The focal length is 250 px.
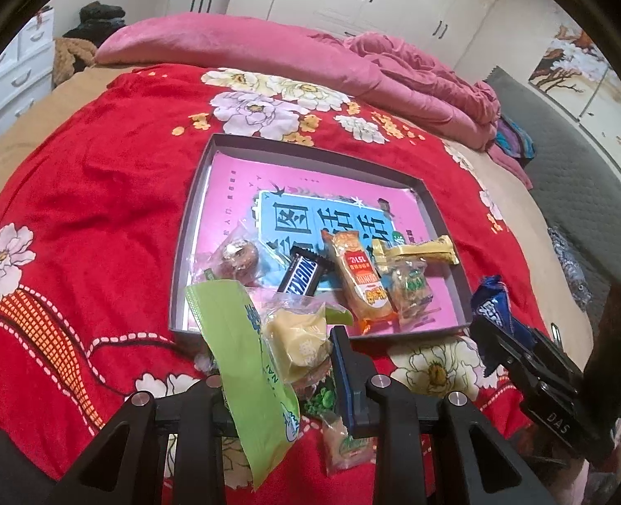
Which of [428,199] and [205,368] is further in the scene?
[428,199]

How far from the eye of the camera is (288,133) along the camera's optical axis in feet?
1.155

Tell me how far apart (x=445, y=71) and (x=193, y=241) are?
1043 millimetres

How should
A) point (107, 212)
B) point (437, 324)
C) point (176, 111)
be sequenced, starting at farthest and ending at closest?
1. point (176, 111)
2. point (437, 324)
3. point (107, 212)

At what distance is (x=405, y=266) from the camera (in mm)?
242

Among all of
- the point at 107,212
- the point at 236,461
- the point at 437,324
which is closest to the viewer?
the point at 236,461

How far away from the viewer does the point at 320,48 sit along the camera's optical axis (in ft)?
1.730

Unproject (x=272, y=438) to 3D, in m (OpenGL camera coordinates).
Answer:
(-0.013, -0.067, -0.074)

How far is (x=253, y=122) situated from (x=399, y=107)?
498 mm

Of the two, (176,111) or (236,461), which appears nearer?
(236,461)

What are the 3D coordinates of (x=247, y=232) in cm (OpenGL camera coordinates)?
(-5.9, 1.9, -23.5)

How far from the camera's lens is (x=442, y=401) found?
0.224 feet

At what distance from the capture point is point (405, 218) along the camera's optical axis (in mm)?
329

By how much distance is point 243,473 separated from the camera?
0.388 feet

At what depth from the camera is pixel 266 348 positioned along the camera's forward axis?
9.2cm

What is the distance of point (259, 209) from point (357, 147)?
21.9cm

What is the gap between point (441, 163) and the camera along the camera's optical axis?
1.536 ft

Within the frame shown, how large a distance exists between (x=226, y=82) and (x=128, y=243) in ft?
1.264

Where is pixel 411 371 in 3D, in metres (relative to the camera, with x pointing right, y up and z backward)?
(0.098, -0.111, -0.210)

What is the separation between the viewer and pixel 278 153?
0.978 feet

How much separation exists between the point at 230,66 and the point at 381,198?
46.2 cm

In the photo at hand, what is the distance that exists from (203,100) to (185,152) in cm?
15.1
